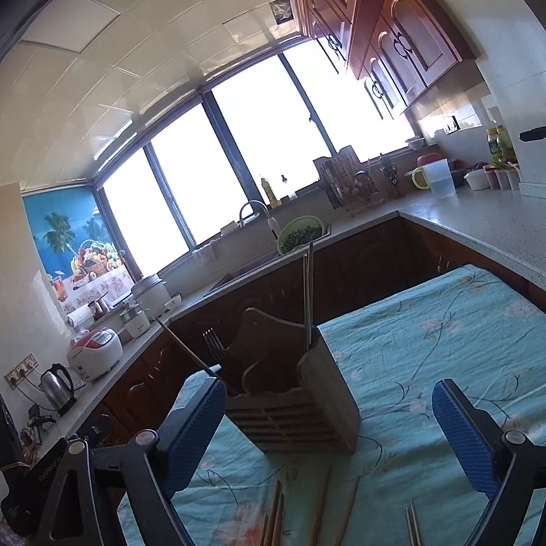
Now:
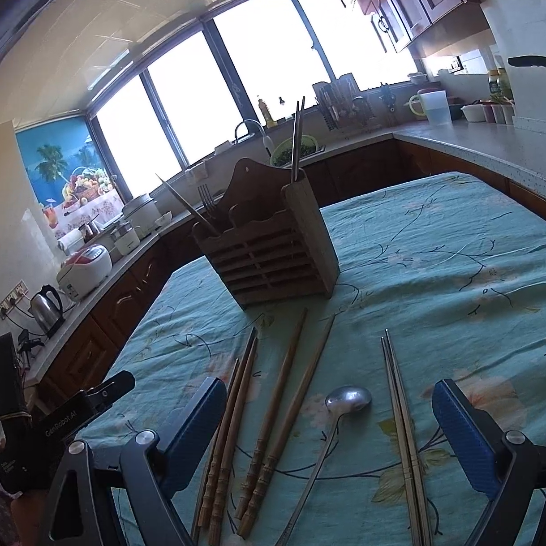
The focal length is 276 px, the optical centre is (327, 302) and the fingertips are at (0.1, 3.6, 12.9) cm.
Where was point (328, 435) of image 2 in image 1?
out of view
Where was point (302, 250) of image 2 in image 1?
[322, 420]
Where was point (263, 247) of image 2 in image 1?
[281, 414]
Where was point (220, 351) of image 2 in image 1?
[246, 499]
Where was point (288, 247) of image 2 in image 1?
[307, 416]
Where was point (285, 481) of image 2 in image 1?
out of view
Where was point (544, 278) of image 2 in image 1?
out of view
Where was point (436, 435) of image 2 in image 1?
out of view
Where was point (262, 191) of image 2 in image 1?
[274, 345]
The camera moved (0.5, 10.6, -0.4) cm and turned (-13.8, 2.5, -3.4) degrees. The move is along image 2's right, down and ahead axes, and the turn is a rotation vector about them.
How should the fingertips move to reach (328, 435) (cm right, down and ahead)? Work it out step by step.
Match in image 1: out of view, so can't triangulate
Depth by eye ≈ 18.3 cm
Right of the camera ≈ 0.1 cm
Down from the camera ≈ 9.6 cm
From the fingertips = (right, down, depth) − fingertips = (0.1, 9.6, 18.3) − (0.1, 3.6, 12.9) = (0.0, 6.0, 5.4) cm
If I closed now, would that point be between the fingertips? no
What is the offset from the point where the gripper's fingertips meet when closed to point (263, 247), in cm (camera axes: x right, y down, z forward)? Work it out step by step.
Match in image 1: (281, 414)
Lens distortion: too large to triangulate
Depth by eye ≈ 28.7 cm
Right of the camera ≈ -6.9 cm
Down from the camera ≈ -6.0 cm
From the fingertips = (right, down, depth) − fingertips = (-6.9, -6.0, 28.7) − (0.1, 3.6, 12.9) = (-7.0, -9.6, 15.8) cm
If I closed now, would that point be between the fingertips? no
